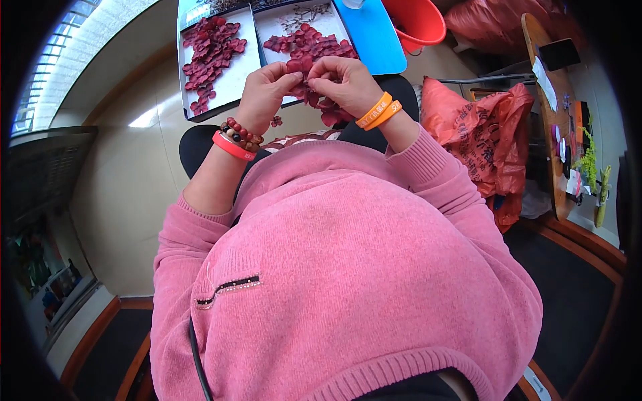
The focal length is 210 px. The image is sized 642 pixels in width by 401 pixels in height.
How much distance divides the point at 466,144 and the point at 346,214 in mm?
645

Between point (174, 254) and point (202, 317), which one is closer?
point (202, 317)

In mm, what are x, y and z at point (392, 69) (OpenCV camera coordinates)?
(194, -355, 430)

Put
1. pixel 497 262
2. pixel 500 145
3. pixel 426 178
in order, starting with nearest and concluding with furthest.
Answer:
pixel 497 262
pixel 426 178
pixel 500 145

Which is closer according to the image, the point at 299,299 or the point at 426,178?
the point at 299,299

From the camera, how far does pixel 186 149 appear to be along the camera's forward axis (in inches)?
18.87

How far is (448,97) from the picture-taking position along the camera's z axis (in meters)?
0.601

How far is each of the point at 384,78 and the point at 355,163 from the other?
34.7cm

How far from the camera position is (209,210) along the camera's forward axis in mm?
250

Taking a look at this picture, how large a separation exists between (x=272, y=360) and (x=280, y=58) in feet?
1.779

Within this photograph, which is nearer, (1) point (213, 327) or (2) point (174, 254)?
(1) point (213, 327)

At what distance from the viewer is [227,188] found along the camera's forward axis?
26.0 centimetres

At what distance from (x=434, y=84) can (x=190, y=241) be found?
95.1 centimetres

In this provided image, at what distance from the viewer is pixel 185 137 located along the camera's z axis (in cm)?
47.7

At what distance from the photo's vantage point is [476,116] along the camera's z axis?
483 millimetres

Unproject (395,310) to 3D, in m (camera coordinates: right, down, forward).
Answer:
(0.056, 0.079, 0.130)

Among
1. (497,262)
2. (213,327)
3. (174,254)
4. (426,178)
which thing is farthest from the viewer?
(426,178)

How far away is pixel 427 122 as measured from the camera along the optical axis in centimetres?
62.5

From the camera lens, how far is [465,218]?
23.0 cm

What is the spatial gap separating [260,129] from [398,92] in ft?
1.349

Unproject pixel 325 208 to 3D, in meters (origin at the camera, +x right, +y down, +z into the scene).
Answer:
(0.005, 0.004, 0.170)

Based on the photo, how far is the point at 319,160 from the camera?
287 millimetres

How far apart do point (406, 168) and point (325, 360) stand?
256 millimetres
